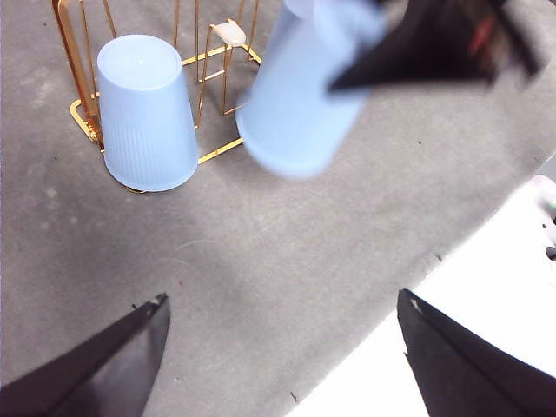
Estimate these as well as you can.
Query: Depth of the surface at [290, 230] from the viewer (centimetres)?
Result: 41.3 cm
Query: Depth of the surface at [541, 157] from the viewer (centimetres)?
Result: 55.7 cm
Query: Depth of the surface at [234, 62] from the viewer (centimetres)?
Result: 49.9 cm
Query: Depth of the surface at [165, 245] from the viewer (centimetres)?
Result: 37.4 cm
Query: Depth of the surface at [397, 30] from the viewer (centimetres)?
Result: 20.2 cm
